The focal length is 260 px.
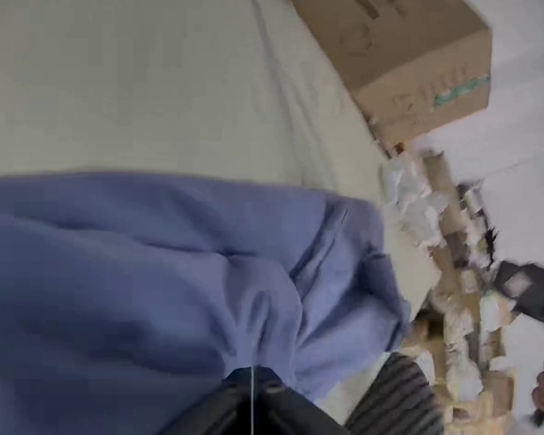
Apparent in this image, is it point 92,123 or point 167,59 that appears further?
point 167,59

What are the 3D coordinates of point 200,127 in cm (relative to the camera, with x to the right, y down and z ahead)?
(-4.7, -6.3, 17.0)

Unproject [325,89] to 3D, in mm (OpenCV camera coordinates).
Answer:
(112, -268, 506)

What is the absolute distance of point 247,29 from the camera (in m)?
0.320

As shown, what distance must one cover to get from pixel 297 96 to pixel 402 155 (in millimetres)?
580

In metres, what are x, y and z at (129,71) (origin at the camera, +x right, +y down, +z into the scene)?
(-0.087, -0.097, 0.138)

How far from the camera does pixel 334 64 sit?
0.725 m

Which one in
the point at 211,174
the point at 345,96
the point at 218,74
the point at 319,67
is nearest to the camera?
the point at 211,174

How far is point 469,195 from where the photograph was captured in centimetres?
172.5

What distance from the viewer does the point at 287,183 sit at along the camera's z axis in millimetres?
230

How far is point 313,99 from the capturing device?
397 millimetres

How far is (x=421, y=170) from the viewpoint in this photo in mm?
1476

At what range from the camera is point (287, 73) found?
0.356 meters

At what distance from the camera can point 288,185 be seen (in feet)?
0.738

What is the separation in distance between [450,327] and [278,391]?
1.169m

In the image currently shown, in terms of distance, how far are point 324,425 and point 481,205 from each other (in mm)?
2329

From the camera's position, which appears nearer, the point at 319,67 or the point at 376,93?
the point at 319,67

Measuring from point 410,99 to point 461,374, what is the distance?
112.8 centimetres

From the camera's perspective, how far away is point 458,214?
1370 millimetres

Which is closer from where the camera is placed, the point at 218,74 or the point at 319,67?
the point at 218,74

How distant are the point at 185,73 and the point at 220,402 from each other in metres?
0.210

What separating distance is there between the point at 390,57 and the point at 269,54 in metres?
0.504

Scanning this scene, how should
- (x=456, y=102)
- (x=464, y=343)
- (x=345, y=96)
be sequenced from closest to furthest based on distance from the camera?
(x=345, y=96) < (x=456, y=102) < (x=464, y=343)
